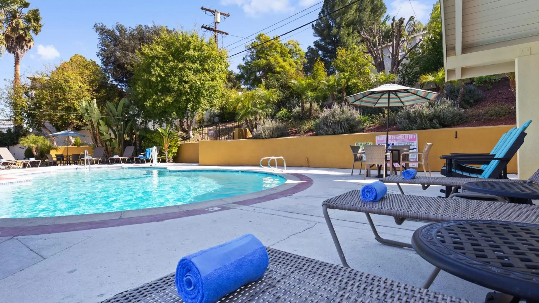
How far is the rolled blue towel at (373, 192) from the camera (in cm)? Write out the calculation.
Edges: (360, 191), (387, 191)
True size ≈ 17.9 cm
Size in the image = 387 − 360 = 27 px
Focal length ≈ 280 px
Distance from the camera = focal length × true size ÷ size in the image = 280 × 17.9 ÷ 27 = 185.6 cm
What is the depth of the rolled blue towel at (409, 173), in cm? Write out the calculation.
Edges: (401, 176), (417, 172)
True size ≈ 17.0 cm
Size in the image = √((417 − 401)² + (176 − 172)²) = 16 px
Distance from the camera = focal length × true size ÷ size in the image = 280 × 17.0 ÷ 16 = 297.5 cm
